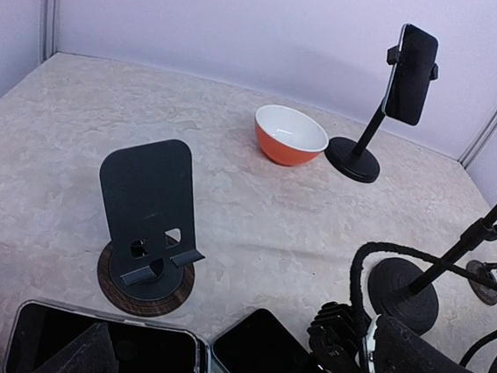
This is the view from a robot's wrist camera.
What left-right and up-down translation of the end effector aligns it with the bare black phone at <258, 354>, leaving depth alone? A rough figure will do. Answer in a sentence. In the plane perpendicular to the gripper's axis, the tool must move to align with the bare black phone at <258, 354> by 1 inch to the right and 6 inches down.
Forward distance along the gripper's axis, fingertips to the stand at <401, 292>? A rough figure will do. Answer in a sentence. Depth-wise, along the approach, the stand at <401, 292> lies in front of the fingers by 7 inches.
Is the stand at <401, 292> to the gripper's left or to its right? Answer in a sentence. To line up with the stand at <401, 292>, the gripper must shift right.
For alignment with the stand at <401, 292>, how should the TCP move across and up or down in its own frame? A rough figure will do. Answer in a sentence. The sideways and vertical offset from the gripper's axis to the stand at <401, 292> is 8 inches right and 7 inches down.
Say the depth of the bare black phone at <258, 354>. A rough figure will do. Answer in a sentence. The bare black phone at <258, 354> has a depth from the camera of 10 inches.
